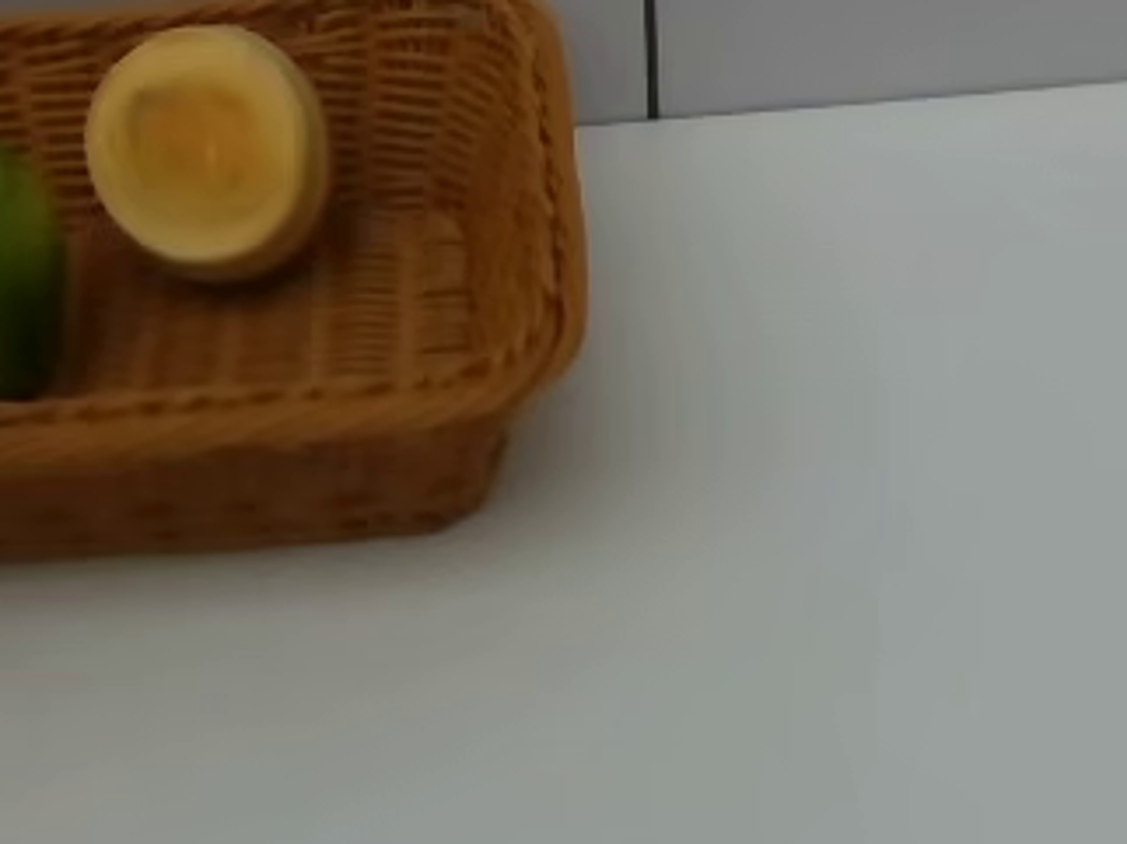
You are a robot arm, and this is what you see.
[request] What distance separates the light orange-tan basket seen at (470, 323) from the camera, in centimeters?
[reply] Roughly 58.9 centimeters
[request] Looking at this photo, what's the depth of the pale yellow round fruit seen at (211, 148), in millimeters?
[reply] Roughly 570 millimeters
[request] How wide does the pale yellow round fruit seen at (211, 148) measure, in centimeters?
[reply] Roughly 6.4 centimeters
